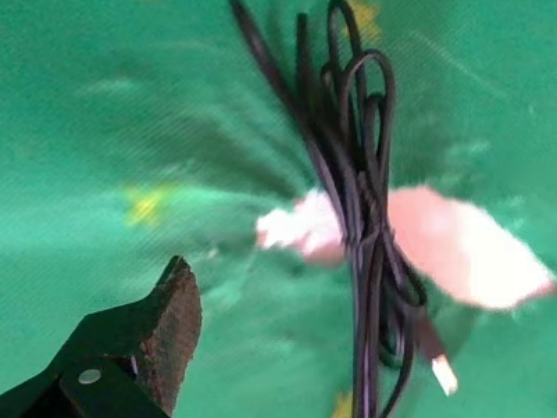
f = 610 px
Depth to the spot at pixel (467, 77), please.
1. 5.5 inches
2. 7.6 inches
Answer: 2
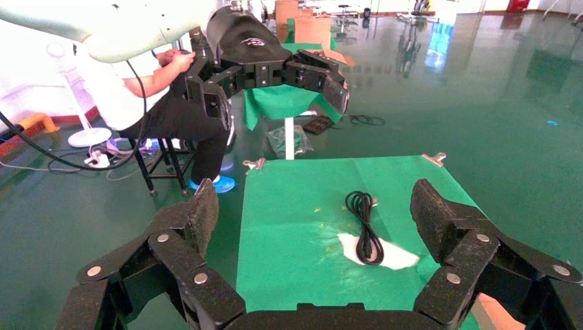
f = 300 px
Depth to the seated person at (172, 97), please.
1. 94.9 inches
2. 36.2 inches
3. 153.7 inches
4. 58.6 inches
Answer: 4
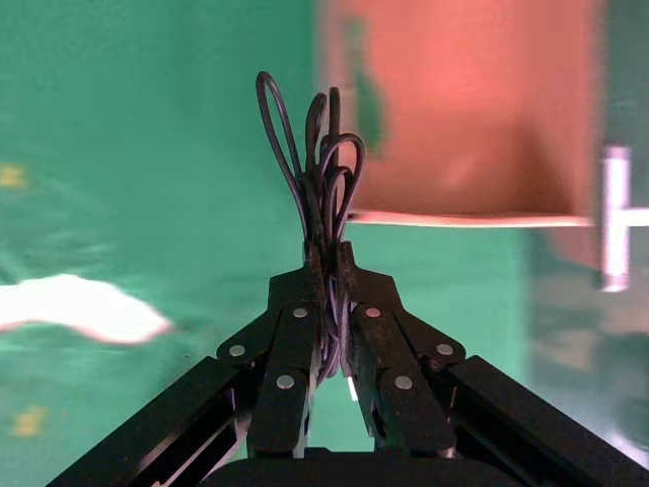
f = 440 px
Depth to the spot at pixel (503, 205), please.
1. 13.7 inches
2. 26.5 inches
3. 51.3 inches
Answer: 1
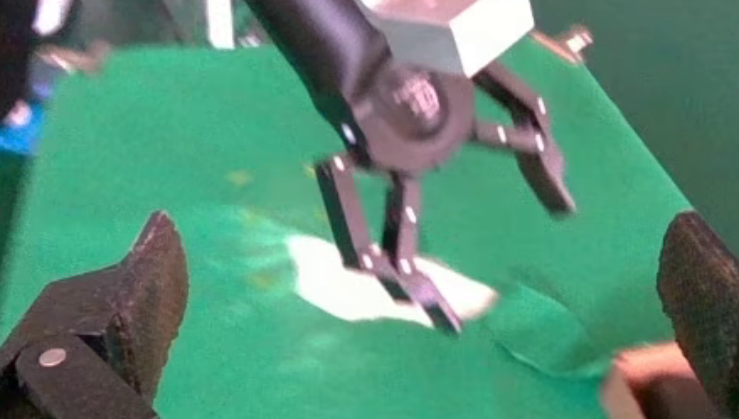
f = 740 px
Depth to the spot at pixel (362, 404), please.
1. 34.6 inches
2. 59.8 inches
3. 20.0 inches
Answer: 3
